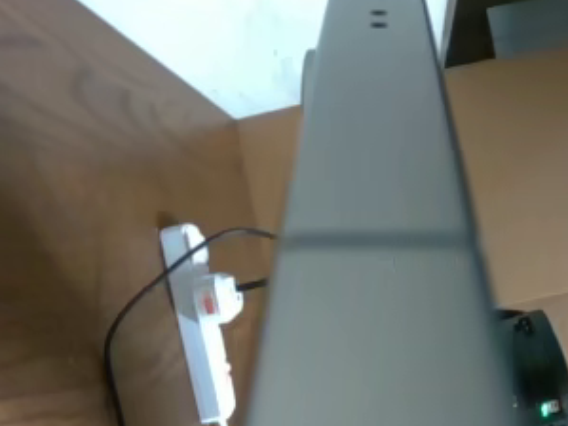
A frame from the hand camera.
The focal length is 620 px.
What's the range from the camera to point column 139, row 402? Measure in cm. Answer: 54.4 cm
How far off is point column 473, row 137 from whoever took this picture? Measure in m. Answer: 1.067 m
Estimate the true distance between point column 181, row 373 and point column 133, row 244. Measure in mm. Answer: 141 mm
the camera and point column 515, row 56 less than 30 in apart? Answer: No
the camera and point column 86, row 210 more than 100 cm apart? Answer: No
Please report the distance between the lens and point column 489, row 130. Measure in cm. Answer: 106.2 cm
